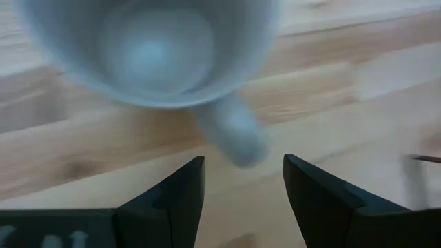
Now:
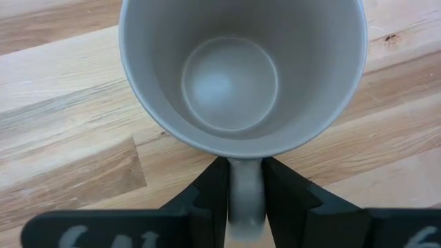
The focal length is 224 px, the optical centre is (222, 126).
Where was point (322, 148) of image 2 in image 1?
[252, 97]
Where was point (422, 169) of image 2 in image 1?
[330, 122]
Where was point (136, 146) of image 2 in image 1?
[55, 74]
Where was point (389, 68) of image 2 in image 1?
[314, 32]
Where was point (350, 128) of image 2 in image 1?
[278, 81]
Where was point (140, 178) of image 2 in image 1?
[59, 111]
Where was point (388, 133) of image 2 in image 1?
[307, 89]
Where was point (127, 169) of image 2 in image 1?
[41, 101]
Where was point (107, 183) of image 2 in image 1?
[14, 115]
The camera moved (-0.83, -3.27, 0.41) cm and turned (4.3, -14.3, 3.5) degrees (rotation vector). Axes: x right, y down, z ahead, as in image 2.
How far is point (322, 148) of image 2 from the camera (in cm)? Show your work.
Same point in image 1: (252, 97)
Lens distortion: small
With the camera's turn undone = (252, 97) rotated by (-4.3, 14.3, -3.5) degrees = (310, 109)
Shift in y = 109 - 148 = -39 px
Pixels from centre = 109 - 126 = -17 px
Depth = (focal length * move down - pixels from centre * move ahead) / shift = (224 * (-3.27) - (-17) * 0.41) / (-39) = (-732.48 - (-6.97)) / (-39) = -725.51 / (-39) = 18.6 cm
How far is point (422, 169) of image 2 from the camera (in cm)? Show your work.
Same point in image 1: (330, 122)
Lens distortion: small
With the camera's turn undone = (330, 122) rotated by (-4.3, 14.3, -3.5) degrees = (410, 130)
Shift in y = 130 - 169 = -39 px
Pixels from centre = 130 - 126 = 4 px
Depth = (focal length * move down - pixels from centre * move ahead) / shift = (224 * (-3.27) - 4 * 0.41) / (-39) = (-732.48 - 1.64) / (-39) = -734.12 / (-39) = 18.8 cm
